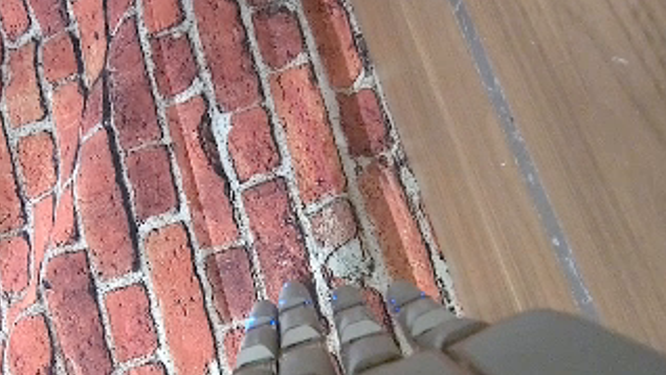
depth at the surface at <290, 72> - 64 cm
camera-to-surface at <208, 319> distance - 54 cm
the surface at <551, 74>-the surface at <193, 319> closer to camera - the surface at <551, 74>
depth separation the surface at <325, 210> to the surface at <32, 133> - 10 cm
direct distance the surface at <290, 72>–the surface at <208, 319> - 31 cm
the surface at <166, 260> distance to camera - 55 cm
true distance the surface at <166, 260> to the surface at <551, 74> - 44 cm
